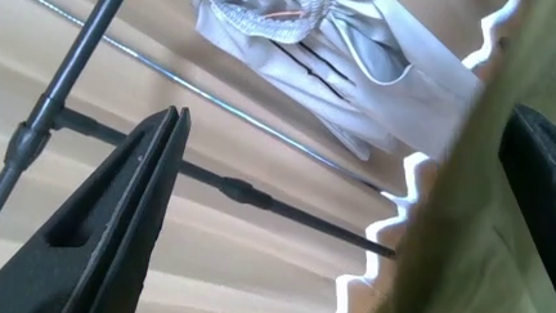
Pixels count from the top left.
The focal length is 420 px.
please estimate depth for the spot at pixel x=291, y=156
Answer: approx. 102 cm
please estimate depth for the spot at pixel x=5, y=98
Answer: approx. 69 cm
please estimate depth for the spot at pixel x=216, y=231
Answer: approx. 107 cm
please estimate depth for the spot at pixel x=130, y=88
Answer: approx. 79 cm
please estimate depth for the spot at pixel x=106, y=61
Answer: approx. 73 cm
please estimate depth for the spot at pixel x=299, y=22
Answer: approx. 51 cm
